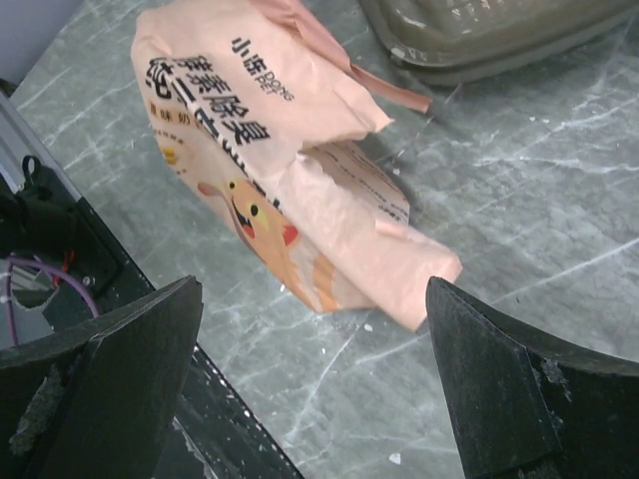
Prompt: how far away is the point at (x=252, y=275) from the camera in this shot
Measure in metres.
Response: 0.388

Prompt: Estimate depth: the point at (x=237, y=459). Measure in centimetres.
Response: 35.8

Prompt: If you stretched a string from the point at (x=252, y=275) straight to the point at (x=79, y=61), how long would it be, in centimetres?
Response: 40.3

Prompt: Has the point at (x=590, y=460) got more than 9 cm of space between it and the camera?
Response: no

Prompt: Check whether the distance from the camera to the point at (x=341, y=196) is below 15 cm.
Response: no

